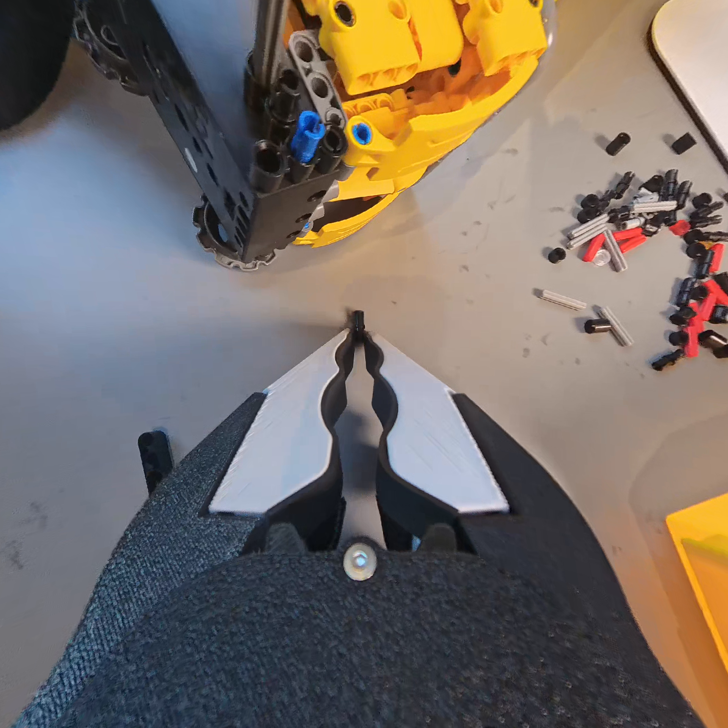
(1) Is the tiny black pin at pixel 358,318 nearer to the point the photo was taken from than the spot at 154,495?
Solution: No
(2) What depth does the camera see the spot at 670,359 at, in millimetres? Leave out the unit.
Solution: 156
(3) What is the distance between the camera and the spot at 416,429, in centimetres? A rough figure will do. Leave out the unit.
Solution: 8
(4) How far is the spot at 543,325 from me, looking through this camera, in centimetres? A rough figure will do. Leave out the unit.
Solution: 16
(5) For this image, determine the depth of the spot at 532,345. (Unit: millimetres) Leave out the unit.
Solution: 159
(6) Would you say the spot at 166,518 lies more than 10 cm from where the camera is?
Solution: No
